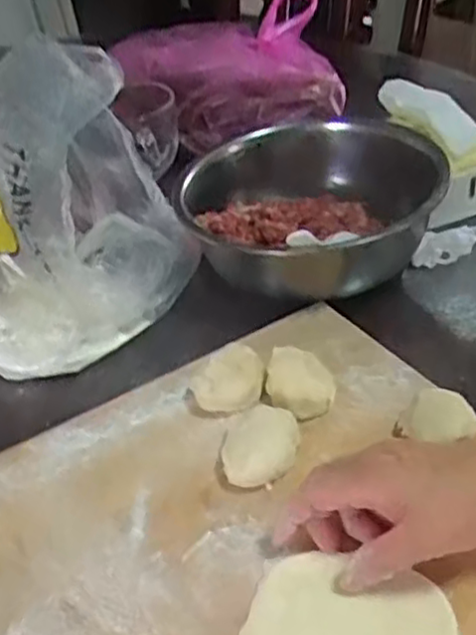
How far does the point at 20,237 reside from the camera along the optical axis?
63.6cm

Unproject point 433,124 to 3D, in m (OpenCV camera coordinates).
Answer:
(0.188, -0.180, 0.701)

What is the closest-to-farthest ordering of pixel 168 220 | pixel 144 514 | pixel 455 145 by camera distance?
pixel 144 514 < pixel 168 220 < pixel 455 145

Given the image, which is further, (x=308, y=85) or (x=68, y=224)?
(x=308, y=85)

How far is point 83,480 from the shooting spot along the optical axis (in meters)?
0.45

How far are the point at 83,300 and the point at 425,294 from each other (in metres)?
0.28

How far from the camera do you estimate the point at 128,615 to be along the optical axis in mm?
362

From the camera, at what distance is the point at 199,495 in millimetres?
425

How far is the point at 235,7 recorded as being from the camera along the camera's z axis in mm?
1898

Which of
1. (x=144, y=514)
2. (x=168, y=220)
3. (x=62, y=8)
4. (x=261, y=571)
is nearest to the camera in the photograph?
(x=261, y=571)

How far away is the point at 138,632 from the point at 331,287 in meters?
0.31

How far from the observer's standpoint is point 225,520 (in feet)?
1.34

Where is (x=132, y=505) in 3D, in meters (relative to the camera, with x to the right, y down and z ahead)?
(-0.065, 0.116, 0.426)

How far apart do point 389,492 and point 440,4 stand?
2.66 m

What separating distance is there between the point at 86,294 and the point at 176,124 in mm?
306

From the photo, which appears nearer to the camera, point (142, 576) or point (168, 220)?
point (142, 576)

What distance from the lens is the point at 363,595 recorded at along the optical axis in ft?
1.14

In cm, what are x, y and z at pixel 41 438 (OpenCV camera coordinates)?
(-13.5, 8.5, 48.6)

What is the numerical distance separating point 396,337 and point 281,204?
18.4 cm

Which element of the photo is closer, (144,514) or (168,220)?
(144,514)

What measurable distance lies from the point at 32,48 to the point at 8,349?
0.29 meters

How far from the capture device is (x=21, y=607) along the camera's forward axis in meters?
0.38

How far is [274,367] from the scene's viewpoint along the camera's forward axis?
1.547ft
